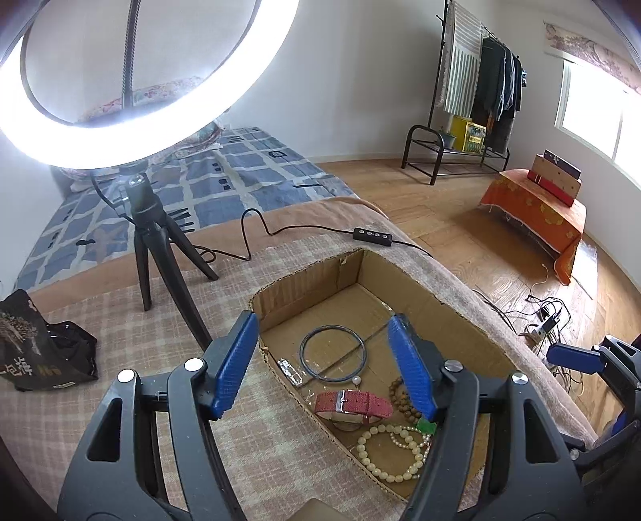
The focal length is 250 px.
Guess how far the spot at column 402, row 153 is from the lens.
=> From the viewpoint of this photo, the spot at column 402, row 153 is 201 cm away.
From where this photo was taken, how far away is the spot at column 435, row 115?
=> The camera sees the spot at column 435, row 115 at a depth of 170 cm.
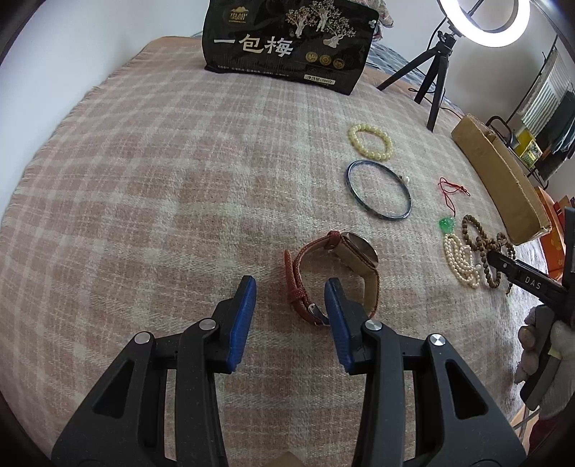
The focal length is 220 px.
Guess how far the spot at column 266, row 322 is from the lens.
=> From the viewpoint of this photo, the spot at column 266, row 322 is 12 cm away.
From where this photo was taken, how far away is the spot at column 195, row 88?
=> The camera sees the spot at column 195, row 88 at a depth of 22 cm.
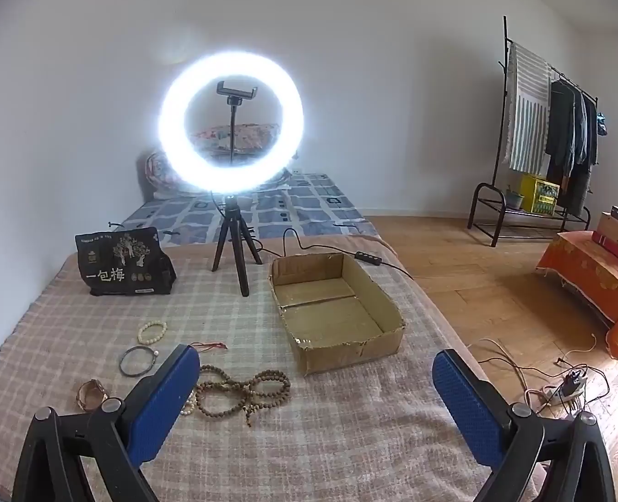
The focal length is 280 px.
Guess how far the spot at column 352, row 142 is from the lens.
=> From the viewpoint of this photo, the spot at column 352, row 142 is 178 cm away.
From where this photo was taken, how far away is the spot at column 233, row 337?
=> The camera sees the spot at column 233, row 337 at a depth of 45 cm.
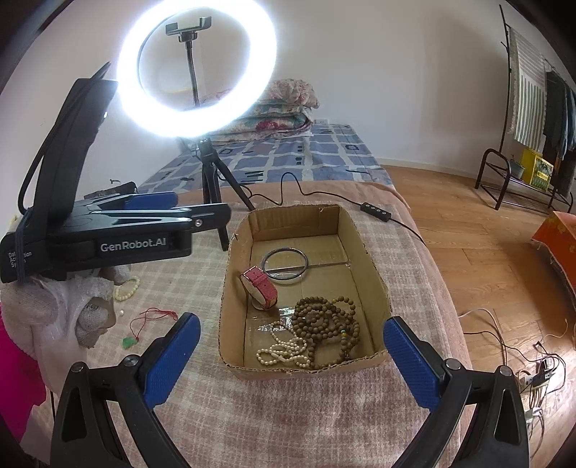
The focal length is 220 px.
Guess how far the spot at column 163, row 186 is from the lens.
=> From the viewpoint of this photo, the spot at column 163, row 186 is 72 cm away.
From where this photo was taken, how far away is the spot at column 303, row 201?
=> The camera sees the spot at column 303, row 201 at a depth of 50 cm.
